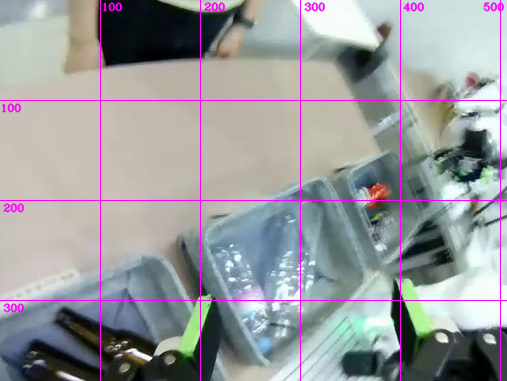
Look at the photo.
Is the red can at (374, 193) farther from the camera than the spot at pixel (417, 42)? No
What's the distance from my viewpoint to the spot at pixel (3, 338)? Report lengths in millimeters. 257 mm
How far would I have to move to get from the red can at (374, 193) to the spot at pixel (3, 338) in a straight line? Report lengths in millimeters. 791 mm
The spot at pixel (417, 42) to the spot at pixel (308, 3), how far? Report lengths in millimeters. 2354 mm
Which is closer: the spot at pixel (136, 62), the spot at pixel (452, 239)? The spot at pixel (136, 62)
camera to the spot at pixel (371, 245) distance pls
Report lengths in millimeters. 625 mm
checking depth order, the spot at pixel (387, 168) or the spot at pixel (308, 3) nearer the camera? The spot at pixel (387, 168)
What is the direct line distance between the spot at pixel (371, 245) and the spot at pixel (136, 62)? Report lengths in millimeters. 621 mm
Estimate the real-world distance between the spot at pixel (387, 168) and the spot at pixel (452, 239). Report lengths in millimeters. 1158 mm
